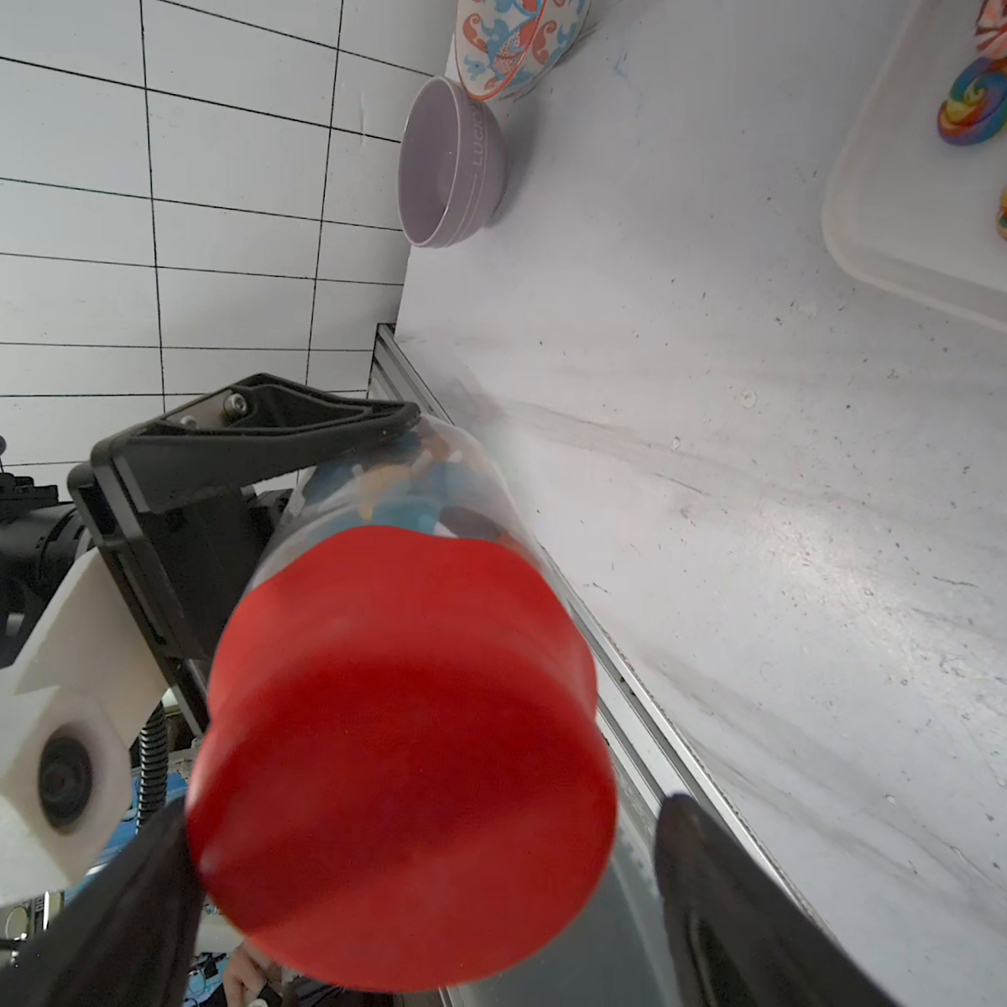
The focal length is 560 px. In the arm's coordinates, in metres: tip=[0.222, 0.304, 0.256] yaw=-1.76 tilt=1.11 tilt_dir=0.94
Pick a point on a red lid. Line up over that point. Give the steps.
Red lid: at (400, 816)
Spot straight below the gripper: (434, 824)
Offset right in the picture ≈ 0.012 m (measured parallel to the ground, though from here the point appears left of the landing spot)
Offset up in the picture ≈ 0.011 m
Picture right, in the arm's axes = (cos(yaw), sin(yaw)) = (cos(-1.76), sin(-1.76)) = (-0.188, -0.982)
Picture up, in the arm's axes = (-sin(yaw), cos(yaw)) = (0.982, -0.188)
Move = offset right × picture right + offset up × picture up = 0.012 × (-0.188, -0.982) + 0.011 × (0.982, -0.188) = (0.009, -0.014) m
New position = tip + move = (0.222, 0.304) + (0.009, -0.014) = (0.231, 0.290) m
Distance to move = √(0.009² + (-0.014)²) = 0.017 m
Lined up already (within 0.02 m)? 0.017 < 0.02, so yes
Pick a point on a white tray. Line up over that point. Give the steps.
White tray: at (993, 281)
Spot straight below the gripper: (434, 824)
Offset right in the picture ≈ -0.008 m (measured parallel to the ground, though from here the point appears right of the landing spot)
Offset up in the picture ≈ 0.120 m
Picture right, in the arm's axes = (cos(yaw), sin(yaw)) = (cos(-1.76), sin(-1.76)) = (-0.188, -0.982)
Picture up, in the arm's axes = (-sin(yaw), cos(yaw)) = (0.982, -0.188)
Move = offset right × picture right + offset up × picture up = -0.008 × (-0.188, -0.982) + 0.120 × (0.982, -0.188) = (0.119, -0.015) m
New position = tip + move = (0.222, 0.304) + (0.119, -0.015) = (0.341, 0.289) m
Distance to move = √(0.119² + (-0.015)²) = 0.120 m
Lined up already (within 0.02 m)? 0.120 ≥ 0.02, so no
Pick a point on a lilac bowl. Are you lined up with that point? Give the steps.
Lilac bowl: at (462, 141)
Spot straight below the gripper: (434, 824)
Offset right in the picture ≈ -0.286 m (measured parallel to the ground, though from here the point appears right of the landing spot)
Offset up in the picture ≈ 0.273 m
Picture right, in the arm's axes = (cos(yaw), sin(yaw)) = (cos(-1.76), sin(-1.76)) = (-0.188, -0.982)
Picture up, in the arm's axes = (-sin(yaw), cos(yaw)) = (0.982, -0.188)
Move = offset right × picture right + offset up × picture up = -0.286 × (-0.188, -0.982) + 0.273 × (0.982, -0.188) = (0.322, 0.230) m
New position = tip + move = (0.222, 0.304) + (0.322, 0.230) = (0.544, 0.534) m
Distance to move = √(0.322² + 0.230²) = 0.396 m
Lined up (within 0.02 m)? 0.396 ≥ 0.02, so no
